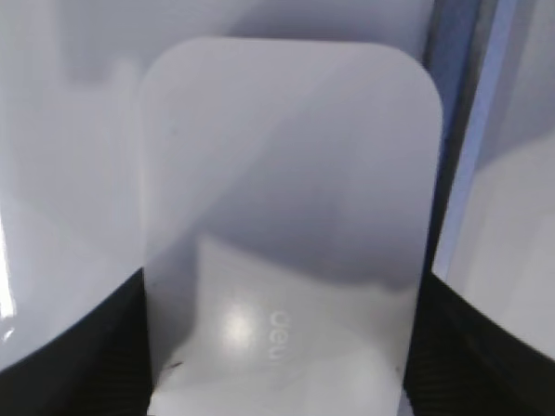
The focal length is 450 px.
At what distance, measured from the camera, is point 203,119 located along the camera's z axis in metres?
0.09

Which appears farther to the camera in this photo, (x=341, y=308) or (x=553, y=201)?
(x=553, y=201)

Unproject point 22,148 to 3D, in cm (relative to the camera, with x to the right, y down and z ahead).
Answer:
(-7.3, -1.7, 13.2)

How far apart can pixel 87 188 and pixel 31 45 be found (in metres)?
0.04

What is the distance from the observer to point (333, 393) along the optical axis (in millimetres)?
119

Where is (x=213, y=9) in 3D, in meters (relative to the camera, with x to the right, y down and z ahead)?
(-0.016, -0.049, 0.113)

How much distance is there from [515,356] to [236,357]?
6.4cm

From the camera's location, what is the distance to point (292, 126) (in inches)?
3.74

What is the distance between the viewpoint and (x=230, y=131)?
3.75 inches

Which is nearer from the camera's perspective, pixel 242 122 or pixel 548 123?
pixel 242 122

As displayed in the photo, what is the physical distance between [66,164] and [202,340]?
0.07m

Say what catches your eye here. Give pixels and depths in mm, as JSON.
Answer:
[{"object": "eraser", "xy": [290, 204], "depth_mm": 100}]

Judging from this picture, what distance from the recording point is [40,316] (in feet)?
0.52

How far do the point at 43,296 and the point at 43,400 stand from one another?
100mm

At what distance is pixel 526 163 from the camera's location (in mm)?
133

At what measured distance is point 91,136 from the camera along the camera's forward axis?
0.13 m

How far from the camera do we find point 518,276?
5.88 inches
